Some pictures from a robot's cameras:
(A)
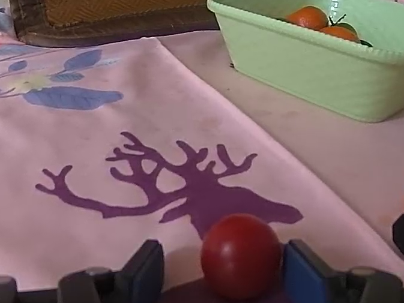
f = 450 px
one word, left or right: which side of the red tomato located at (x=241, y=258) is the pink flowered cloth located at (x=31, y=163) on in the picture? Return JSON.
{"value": "left"}
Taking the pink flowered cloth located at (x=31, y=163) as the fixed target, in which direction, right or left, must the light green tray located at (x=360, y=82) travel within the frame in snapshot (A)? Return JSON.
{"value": "left"}
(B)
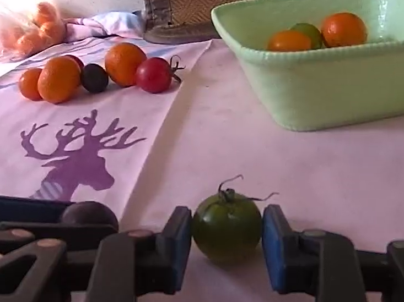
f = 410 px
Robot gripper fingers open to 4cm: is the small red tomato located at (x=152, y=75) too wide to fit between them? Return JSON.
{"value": false}
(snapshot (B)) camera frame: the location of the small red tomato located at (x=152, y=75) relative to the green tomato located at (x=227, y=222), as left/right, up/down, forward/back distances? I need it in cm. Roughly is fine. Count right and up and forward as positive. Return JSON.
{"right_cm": -6, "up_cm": 7, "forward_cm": 17}
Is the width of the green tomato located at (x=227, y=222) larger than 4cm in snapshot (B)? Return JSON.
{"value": false}
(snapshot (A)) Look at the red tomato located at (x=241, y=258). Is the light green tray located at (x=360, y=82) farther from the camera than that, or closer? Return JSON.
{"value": "farther"}
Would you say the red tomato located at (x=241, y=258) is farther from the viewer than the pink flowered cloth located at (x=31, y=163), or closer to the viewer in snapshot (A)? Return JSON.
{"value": "closer"}
